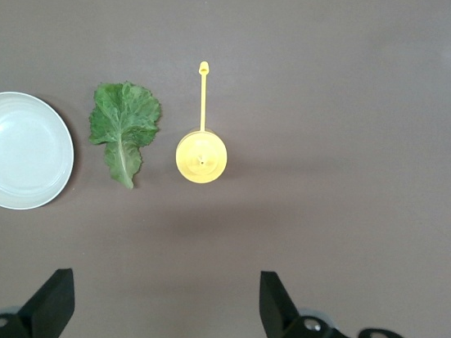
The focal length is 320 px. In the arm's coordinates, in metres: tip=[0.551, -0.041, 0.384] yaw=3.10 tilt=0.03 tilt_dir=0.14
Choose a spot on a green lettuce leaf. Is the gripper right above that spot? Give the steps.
Green lettuce leaf: pixel (124, 116)
Spot straight below the gripper: (190, 170)
Error right in the picture ≈ -0.106 m
Error up in the picture ≈ 0.093 m
Picture right, in the arm's axes = (cos(yaw), sin(yaw)) = (cos(3.10), sin(3.10)) = (-0.999, 0.042)
Picture up, in the arm's axes = (-sin(yaw), cos(yaw)) = (-0.042, -0.999)
Move = error right × picture right + error up × picture up = -0.106 × (-0.999, 0.042) + 0.093 × (-0.042, -0.999) = (0.102, -0.097) m
Target = tip + move = (0.551, -0.041) + (0.102, -0.097) = (0.653, -0.138) m
Distance to move = √(0.102² + (-0.097)²) = 0.141 m
Lined up (within 0.02 m)? 0.141 ≥ 0.02, so no
